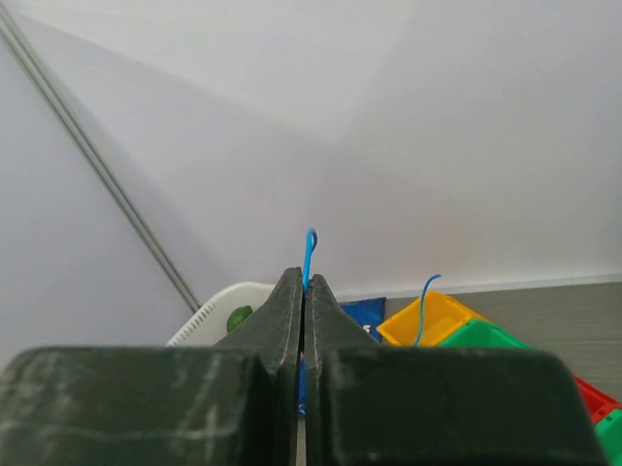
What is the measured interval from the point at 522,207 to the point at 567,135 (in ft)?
0.506

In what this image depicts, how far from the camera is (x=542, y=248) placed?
811 mm

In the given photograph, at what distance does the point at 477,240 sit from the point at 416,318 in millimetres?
209

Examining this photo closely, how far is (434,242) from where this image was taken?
884 millimetres

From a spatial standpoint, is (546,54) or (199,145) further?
(199,145)

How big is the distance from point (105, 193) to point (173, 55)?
0.443m

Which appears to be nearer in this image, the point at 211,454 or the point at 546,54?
the point at 211,454

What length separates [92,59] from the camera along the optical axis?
2.936 ft

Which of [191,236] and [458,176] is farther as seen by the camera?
[191,236]

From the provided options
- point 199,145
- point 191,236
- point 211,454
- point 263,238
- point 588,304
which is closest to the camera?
point 211,454

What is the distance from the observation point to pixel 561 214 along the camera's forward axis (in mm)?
758

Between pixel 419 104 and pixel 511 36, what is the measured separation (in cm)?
17.4

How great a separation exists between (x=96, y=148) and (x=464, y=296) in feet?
3.213

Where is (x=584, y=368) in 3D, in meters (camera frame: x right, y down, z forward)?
(0.443, 0.220, 0.649)

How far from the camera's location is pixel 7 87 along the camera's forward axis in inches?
35.00

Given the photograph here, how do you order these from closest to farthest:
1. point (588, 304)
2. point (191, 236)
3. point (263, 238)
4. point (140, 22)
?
point (588, 304), point (140, 22), point (263, 238), point (191, 236)

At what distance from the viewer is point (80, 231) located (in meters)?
0.995

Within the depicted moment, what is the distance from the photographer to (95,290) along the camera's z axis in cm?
100.7

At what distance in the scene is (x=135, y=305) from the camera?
3.614 ft

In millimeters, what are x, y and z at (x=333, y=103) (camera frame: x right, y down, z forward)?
(44, -250, 778)

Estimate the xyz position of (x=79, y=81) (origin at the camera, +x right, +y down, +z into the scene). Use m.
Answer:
(-0.545, -0.356, 0.942)

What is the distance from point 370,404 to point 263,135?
871 millimetres

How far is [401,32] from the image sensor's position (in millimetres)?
670
